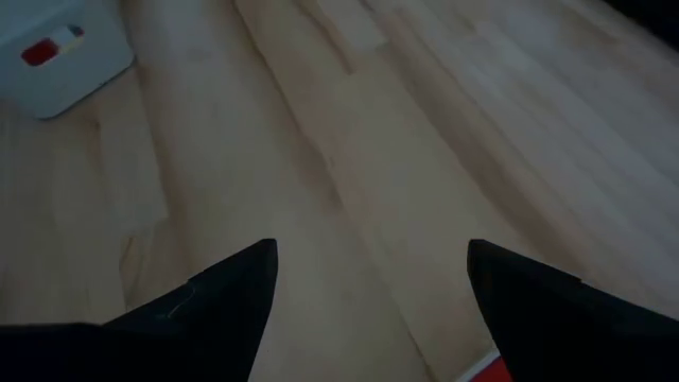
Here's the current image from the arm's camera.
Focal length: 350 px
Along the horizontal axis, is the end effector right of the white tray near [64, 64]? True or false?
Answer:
true
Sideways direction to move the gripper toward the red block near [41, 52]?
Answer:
left
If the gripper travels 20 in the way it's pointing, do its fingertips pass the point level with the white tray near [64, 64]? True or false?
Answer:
true
